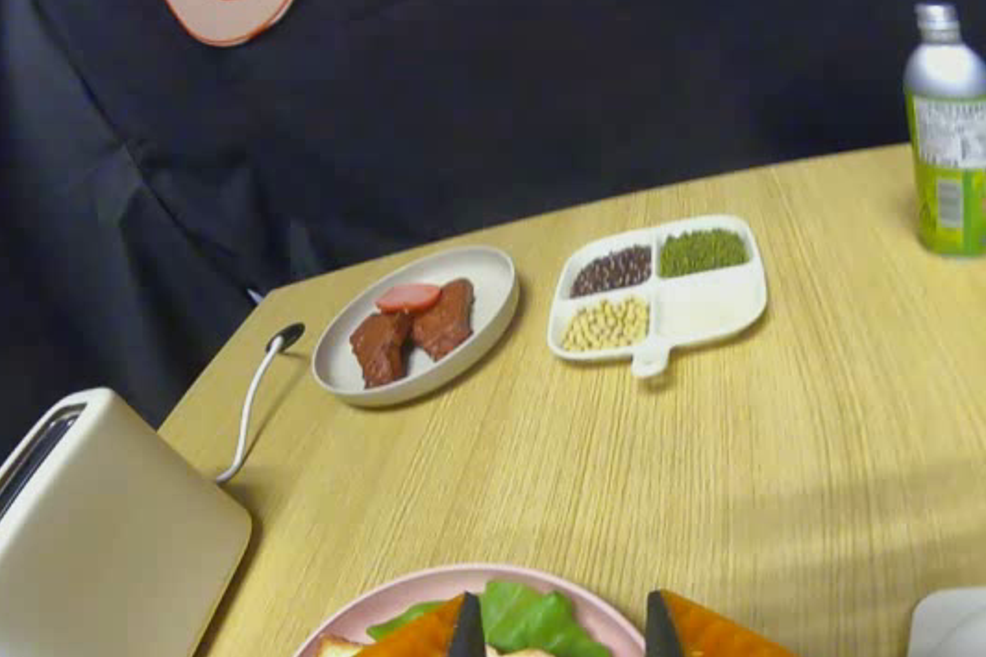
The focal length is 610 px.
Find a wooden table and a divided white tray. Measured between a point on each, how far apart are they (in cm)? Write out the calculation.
Wooden table: pixel (933, 443), depth ≈ 25.9 cm
Divided white tray: pixel (659, 295), depth ≈ 42.2 cm
Gap in the image plane ≈ 15.2 cm
Depth gap = 42.2 - 25.9 = 16.3 cm
Distance = √(gap in the image plane² + depth gap²) = √(15.2² + 16.3²) = 22.3 cm
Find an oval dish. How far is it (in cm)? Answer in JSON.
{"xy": [419, 326], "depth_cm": 50.7}
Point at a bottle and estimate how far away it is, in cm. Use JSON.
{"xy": [951, 137], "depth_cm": 29.0}
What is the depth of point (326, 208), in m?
0.88
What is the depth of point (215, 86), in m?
0.73
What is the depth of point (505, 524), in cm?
32.4
